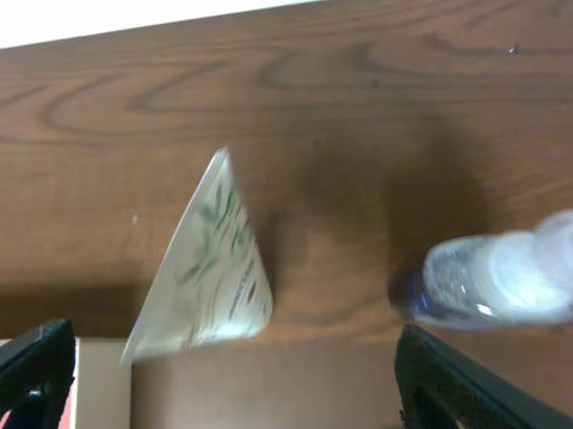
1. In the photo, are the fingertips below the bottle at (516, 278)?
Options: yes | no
yes
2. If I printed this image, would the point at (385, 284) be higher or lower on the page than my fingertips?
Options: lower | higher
higher
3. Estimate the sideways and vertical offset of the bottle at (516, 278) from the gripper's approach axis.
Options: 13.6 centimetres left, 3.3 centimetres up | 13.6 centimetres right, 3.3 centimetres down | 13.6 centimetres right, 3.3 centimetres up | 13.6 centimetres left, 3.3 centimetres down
13.6 centimetres right, 3.3 centimetres down
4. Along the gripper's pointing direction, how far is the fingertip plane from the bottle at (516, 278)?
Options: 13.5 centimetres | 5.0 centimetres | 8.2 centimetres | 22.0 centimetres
8.2 centimetres
